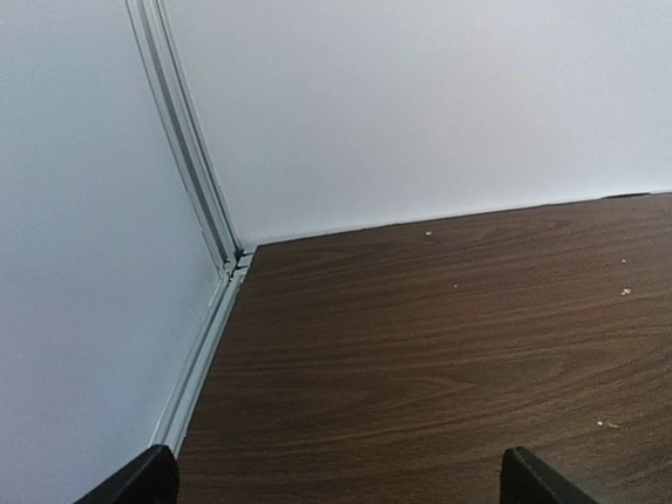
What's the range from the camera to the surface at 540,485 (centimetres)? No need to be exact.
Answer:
7 cm
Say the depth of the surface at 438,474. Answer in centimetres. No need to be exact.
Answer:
19 cm
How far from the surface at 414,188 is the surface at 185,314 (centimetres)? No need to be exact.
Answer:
29 cm
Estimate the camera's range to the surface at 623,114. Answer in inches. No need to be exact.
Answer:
15 in
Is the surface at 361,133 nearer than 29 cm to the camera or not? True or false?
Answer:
false
